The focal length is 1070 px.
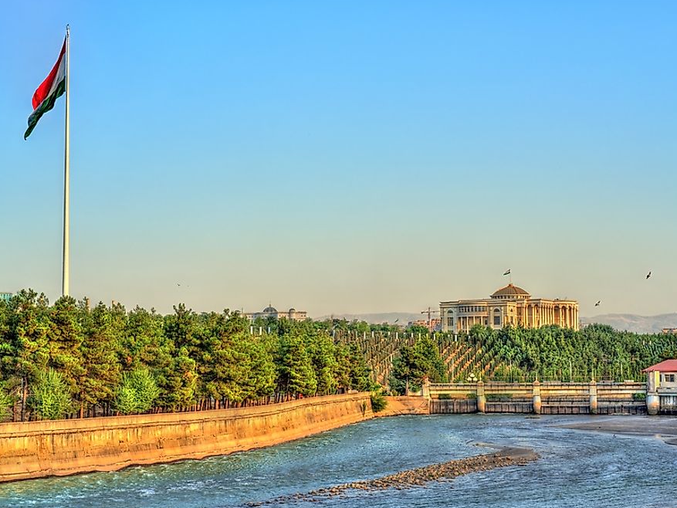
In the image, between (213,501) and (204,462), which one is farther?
(204,462)

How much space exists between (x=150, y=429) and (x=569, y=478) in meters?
30.2

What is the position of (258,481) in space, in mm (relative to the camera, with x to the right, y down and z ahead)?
(-5317, 15069, 71241)

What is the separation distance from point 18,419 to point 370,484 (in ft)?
81.8

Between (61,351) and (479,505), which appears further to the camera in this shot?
(61,351)

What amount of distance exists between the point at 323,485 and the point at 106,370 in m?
20.0

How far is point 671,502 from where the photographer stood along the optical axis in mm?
64203

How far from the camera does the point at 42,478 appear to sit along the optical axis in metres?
66.4

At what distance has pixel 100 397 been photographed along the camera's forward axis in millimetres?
79045

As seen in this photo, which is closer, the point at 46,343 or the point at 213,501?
the point at 213,501

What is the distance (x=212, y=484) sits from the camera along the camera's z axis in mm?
68694

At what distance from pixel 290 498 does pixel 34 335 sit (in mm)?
23466

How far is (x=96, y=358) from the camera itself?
8001 centimetres

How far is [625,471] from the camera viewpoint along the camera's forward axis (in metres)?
78.6

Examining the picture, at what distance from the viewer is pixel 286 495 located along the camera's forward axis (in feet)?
215

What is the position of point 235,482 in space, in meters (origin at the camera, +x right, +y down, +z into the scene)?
(-6.77, 14.93, 70.41)

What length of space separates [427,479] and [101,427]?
73.8 ft

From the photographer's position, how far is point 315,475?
75.1 meters

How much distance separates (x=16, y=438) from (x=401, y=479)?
25.2 metres

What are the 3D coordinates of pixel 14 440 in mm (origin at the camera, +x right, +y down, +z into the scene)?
(-19856, 11424, 66293)

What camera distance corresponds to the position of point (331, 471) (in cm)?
7723
